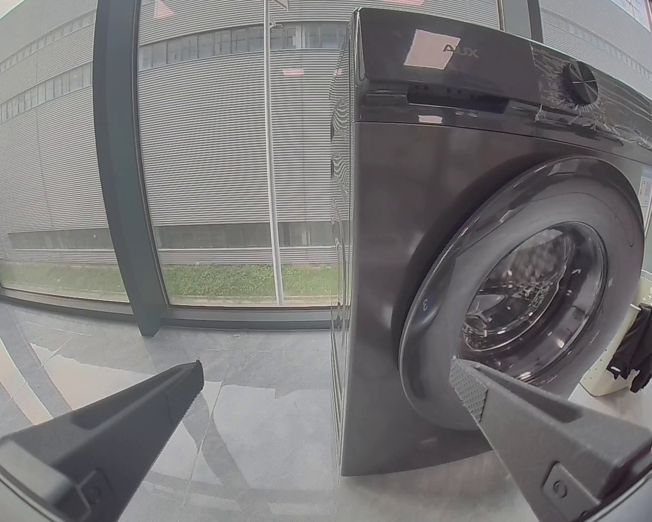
<question>Camera-wise, pixel (x=123, y=256) or the machine @ (x=483, y=228), which is closer?</question>
<answer>Going with the machine @ (x=483, y=228).</answer>
<question>Camera-wise, pixel (x=231, y=57) or pixel (x=426, y=121), which is closer?</question>
<answer>Going with pixel (x=426, y=121).</answer>
<question>Camera-wise, pixel (x=413, y=413) or pixel (x=199, y=212), which is closer?</question>
<answer>Going with pixel (x=413, y=413).</answer>
<question>Camera-wise, pixel (x=134, y=155) or pixel (x=473, y=29), which is closer?</question>
<answer>Going with pixel (x=473, y=29).</answer>
<question>Quick check: how far is the machine @ (x=483, y=228) from pixel (x=473, y=29) in meters?</question>
<answer>Around 0.215 metres, point to point.</answer>
<question>Work out how far pixel (x=231, y=57) is from pixel (x=426, y=121). In meters, please.</question>
<answer>Best guess: 0.830 metres.</answer>
